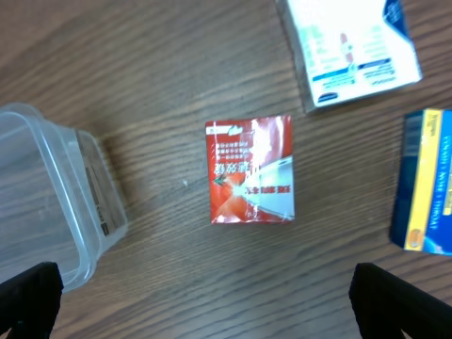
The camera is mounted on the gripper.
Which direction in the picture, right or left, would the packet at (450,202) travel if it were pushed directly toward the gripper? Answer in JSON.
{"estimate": "left"}
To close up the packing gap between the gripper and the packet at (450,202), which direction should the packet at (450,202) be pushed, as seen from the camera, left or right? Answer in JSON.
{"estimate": "left"}
